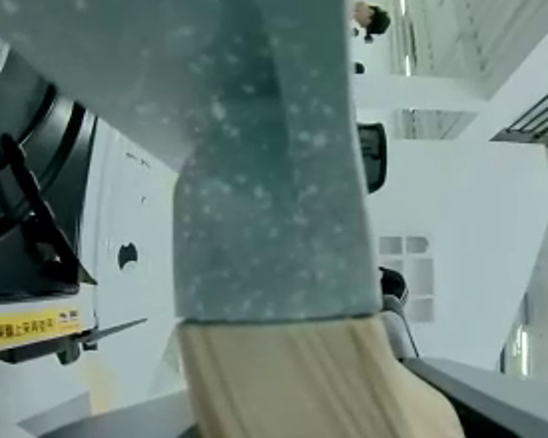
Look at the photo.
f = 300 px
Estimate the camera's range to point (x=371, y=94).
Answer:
Roughly 2.40m.
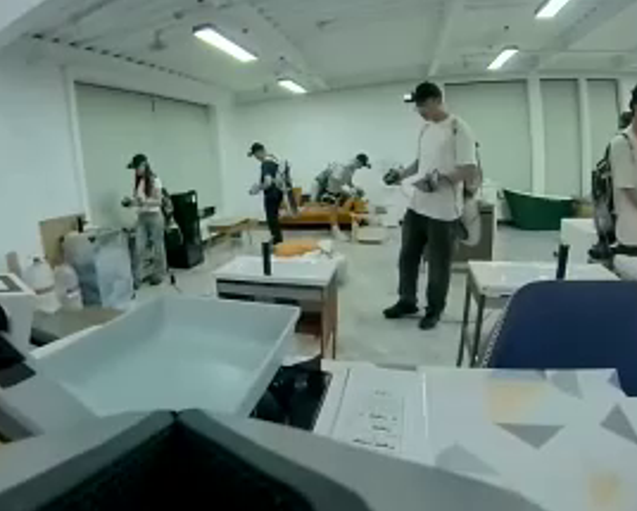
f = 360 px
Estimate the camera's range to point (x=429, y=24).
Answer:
Roughly 3.94m.
